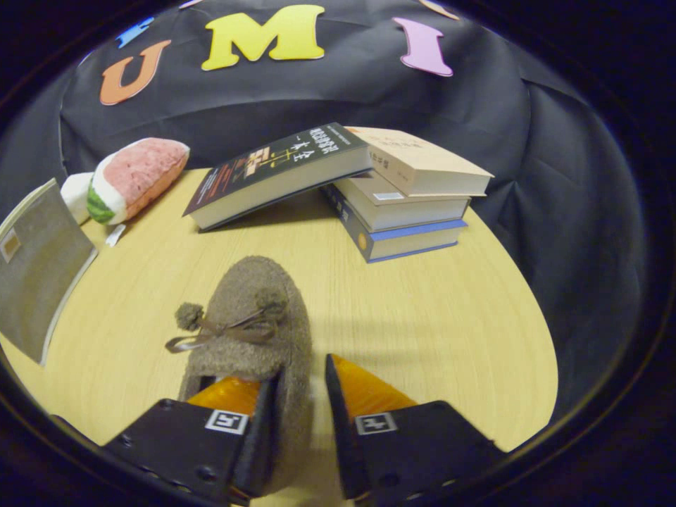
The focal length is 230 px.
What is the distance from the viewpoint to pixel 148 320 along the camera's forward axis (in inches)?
6.27

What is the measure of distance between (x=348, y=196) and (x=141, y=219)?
383mm

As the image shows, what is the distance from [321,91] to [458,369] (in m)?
0.704

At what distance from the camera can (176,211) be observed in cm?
32.9

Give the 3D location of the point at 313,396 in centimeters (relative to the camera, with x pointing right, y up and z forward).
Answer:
(-1.5, -12.5, 14.0)

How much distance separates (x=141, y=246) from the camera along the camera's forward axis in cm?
24.8

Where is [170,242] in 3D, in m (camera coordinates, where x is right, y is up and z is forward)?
(-0.241, 0.020, 0.264)

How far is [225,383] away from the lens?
0.087 metres

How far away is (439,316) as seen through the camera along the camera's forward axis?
0.708ft

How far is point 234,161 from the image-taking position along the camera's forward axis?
34.5cm

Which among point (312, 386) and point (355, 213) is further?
point (355, 213)

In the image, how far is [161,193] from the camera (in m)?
0.382

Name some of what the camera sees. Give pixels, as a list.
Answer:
- fuzzy brown slipper (250,324)

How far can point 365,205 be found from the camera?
256mm

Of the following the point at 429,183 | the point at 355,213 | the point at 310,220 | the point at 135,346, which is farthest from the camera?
the point at 310,220

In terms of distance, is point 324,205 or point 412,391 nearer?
point 412,391

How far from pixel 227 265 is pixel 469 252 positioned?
346mm

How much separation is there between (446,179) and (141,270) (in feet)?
1.351
